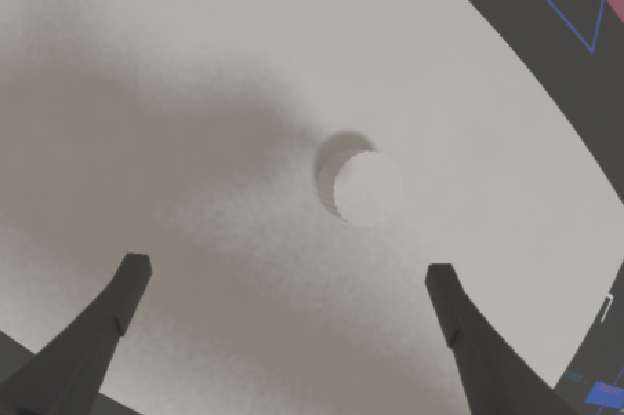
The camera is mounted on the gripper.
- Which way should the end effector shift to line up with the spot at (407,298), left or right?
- I'm going with right.
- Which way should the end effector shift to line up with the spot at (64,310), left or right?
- I'm going with left.
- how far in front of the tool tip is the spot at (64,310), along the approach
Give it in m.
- Roughly 0.035 meters.
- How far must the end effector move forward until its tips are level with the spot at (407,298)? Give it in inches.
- That'd be 3.5 inches.
